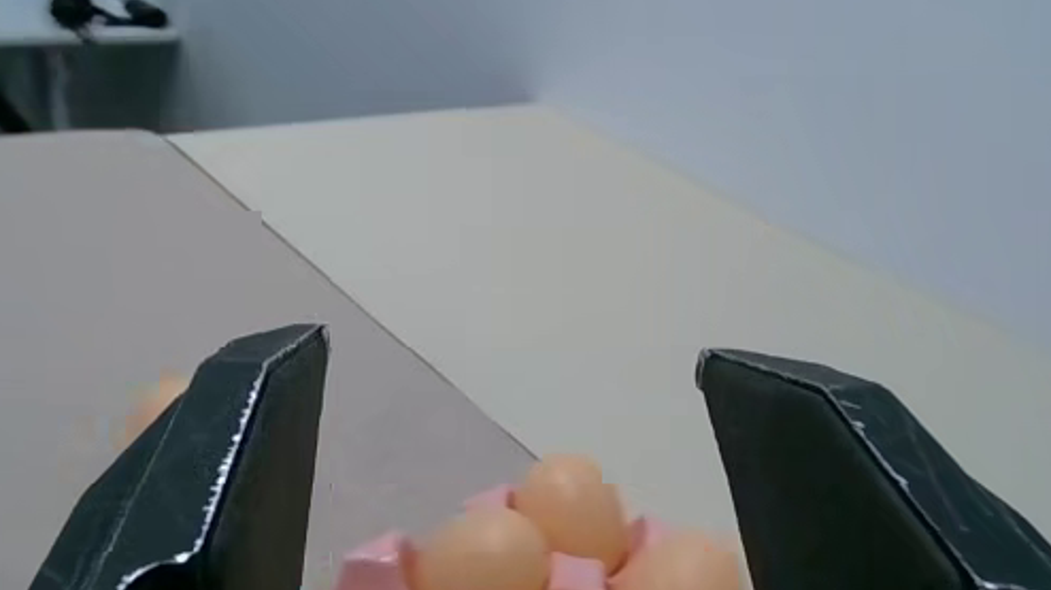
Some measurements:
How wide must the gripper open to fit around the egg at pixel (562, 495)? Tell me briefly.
roughly 42 millimeters

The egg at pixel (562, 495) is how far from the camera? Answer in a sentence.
The depth is 275 millimeters.

